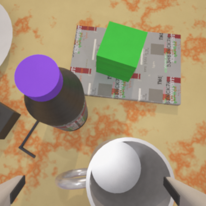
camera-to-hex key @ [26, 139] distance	24.4 cm
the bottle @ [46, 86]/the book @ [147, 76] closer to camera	the bottle
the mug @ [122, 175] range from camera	24.1 cm
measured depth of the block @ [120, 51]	21.9 cm
